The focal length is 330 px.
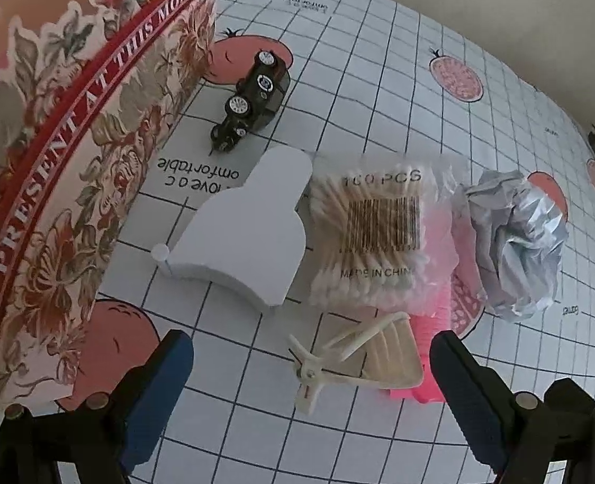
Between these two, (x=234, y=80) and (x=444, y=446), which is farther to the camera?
(x=234, y=80)

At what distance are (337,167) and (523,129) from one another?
0.253 metres

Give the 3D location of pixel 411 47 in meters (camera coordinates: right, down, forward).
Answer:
(0.113, -0.198, 0.273)

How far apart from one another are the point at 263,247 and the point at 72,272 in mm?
91

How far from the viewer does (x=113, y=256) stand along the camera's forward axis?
0.159 metres

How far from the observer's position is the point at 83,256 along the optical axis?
4.95 inches

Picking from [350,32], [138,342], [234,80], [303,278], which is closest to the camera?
[138,342]

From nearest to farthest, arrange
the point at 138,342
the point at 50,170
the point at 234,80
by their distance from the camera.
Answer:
the point at 50,170, the point at 138,342, the point at 234,80

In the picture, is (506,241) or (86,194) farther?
(506,241)

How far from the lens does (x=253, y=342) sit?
0.161 metres

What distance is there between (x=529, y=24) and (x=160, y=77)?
1.573 feet

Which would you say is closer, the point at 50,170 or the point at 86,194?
the point at 50,170

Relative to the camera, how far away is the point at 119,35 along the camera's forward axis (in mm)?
96

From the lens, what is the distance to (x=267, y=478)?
0.451 ft

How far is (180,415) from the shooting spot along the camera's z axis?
14.1 cm

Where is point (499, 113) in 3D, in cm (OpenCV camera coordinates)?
(20.9, -13.5, 27.1)

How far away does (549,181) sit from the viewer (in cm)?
25.6

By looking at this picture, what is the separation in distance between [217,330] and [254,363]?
2.5 centimetres

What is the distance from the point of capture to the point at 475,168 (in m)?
0.233

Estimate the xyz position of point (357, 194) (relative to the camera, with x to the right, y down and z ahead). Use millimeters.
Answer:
(29, -23, 158)

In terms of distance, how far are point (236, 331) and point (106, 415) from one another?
0.101m

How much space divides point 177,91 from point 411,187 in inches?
5.75

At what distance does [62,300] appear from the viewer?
11.3cm
